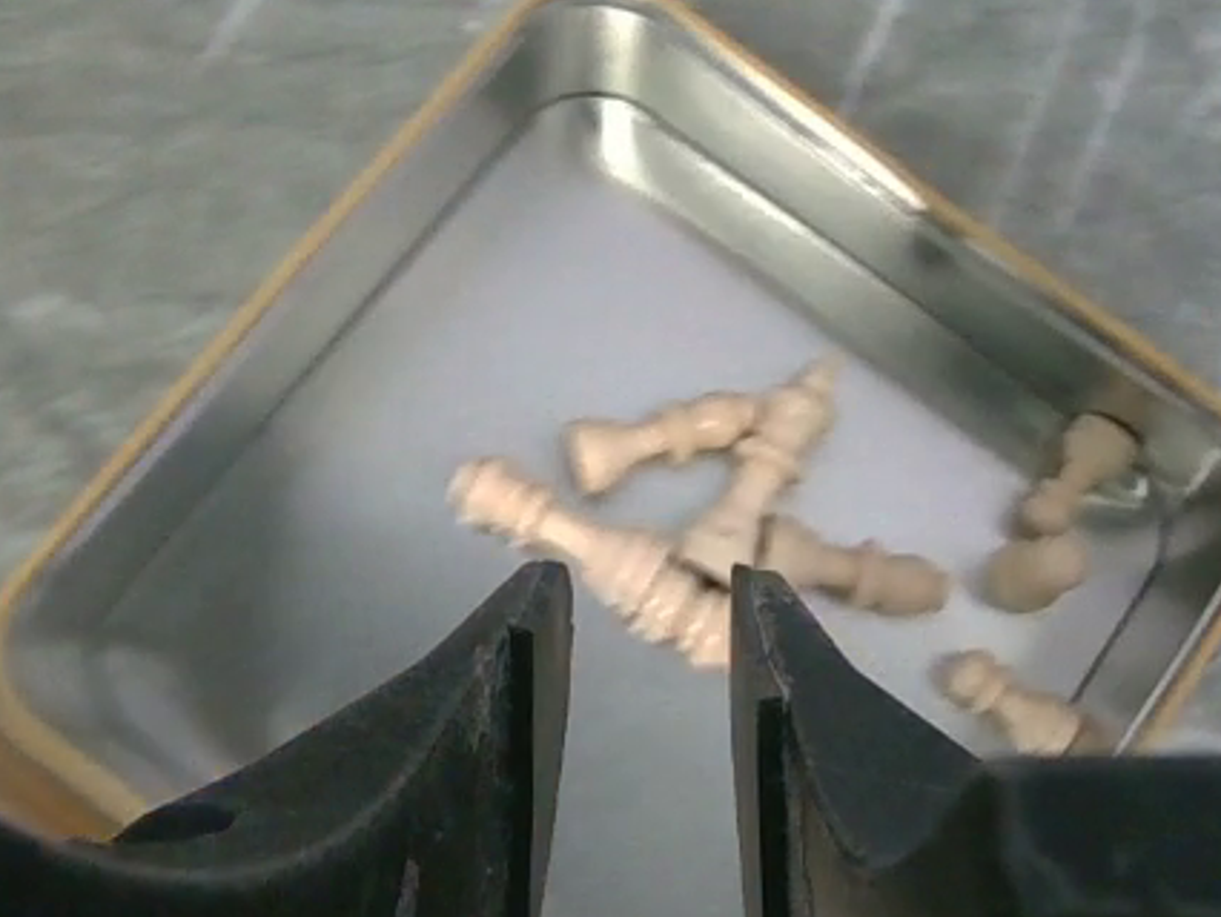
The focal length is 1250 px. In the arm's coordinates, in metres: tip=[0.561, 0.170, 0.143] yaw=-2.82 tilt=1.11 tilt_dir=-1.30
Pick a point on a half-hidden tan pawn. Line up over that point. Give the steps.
Half-hidden tan pawn: at (695, 428)
Going straight down, the gripper lands at: (619, 663)
Offset right in the picture ≈ 0.015 m
Offset up in the picture ≈ 0.050 m
Picture right, in the arm's axes = (cos(yaw), sin(yaw)) = (cos(-2.82), sin(-2.82)) = (-0.949, -0.316)
Picture up, in the arm's axes = (-sin(yaw), cos(yaw)) = (0.316, -0.949)
Move = offset right · picture right + offset up · picture up = 0.015 · (-0.949, -0.316) + 0.050 · (0.316, -0.949) = (0.002, -0.052) m
New position = tip + move = (0.561, 0.170) + (0.002, -0.052) = (0.563, 0.118) m
Length of the move = √(0.002² + (-0.052)²) = 0.052 m
Lined up before moving (within 0.02 m)? 0.052 ≥ 0.02, so no
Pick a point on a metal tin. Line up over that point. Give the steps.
Metal tin: at (626, 230)
Going straight down, the gripper lands at: (619, 663)
Offset right in the picture ≈ 0.001 m
Offset up in the picture ≈ 0.101 m
Picture right, in the arm's axes = (cos(yaw), sin(yaw)) = (cos(-2.82), sin(-2.82)) = (-0.949, -0.316)
Picture up, in the arm's axes = (-sin(yaw), cos(yaw)) = (0.316, -0.949)
Move = offset right · picture right + offset up · picture up = 0.001 · (-0.949, -0.316) + 0.101 · (0.316, -0.949) = (0.031, -0.096) m
New position = tip + move = (0.561, 0.170) + (0.031, -0.096) = (0.592, 0.074) m
Length of the move = √(0.031² + (-0.096)²) = 0.101 m
Lined up before moving (within 0.02 m)? 0.101 ≥ 0.02, so no
